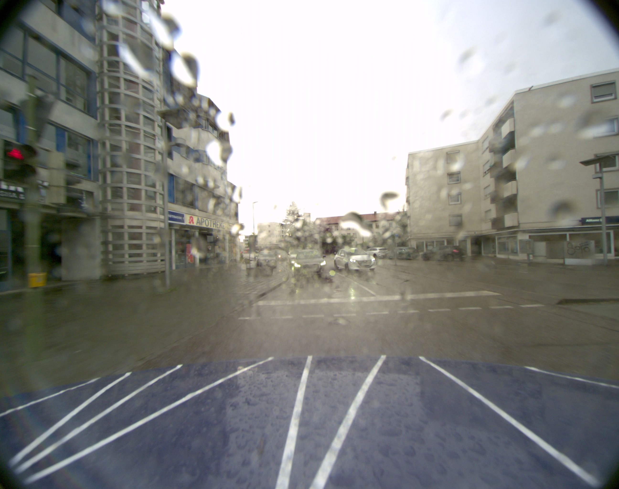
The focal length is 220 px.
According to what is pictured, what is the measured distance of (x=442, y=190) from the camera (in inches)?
1128

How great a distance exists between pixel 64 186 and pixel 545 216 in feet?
90.4

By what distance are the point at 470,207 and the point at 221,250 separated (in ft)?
100

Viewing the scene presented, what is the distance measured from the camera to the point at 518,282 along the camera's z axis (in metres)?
7.99

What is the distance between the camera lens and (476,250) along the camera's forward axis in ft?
103

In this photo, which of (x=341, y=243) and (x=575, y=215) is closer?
(x=575, y=215)

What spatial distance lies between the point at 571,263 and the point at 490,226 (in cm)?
1258

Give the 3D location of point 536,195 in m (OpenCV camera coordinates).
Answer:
(18.93, -4.28, 18.20)

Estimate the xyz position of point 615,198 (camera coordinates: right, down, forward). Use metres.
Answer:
(23.23, -3.69, 16.56)

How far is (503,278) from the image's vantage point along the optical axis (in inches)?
395

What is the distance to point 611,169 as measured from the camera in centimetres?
1658

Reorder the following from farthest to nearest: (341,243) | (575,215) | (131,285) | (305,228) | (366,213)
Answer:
(366,213), (305,228), (341,243), (575,215), (131,285)

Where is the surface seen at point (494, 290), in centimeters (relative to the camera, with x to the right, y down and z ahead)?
(560, 133, 661)

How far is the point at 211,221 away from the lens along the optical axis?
2001cm

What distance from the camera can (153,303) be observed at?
21.9ft

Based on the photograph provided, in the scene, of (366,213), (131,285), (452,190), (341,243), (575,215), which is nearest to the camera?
(131,285)

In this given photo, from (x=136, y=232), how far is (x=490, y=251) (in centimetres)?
3445

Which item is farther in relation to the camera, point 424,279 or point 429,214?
point 429,214

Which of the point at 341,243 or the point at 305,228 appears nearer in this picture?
the point at 341,243

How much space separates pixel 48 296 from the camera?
7.74m

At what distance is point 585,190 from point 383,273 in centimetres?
1899

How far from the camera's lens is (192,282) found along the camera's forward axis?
10747 millimetres

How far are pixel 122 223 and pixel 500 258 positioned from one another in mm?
31396
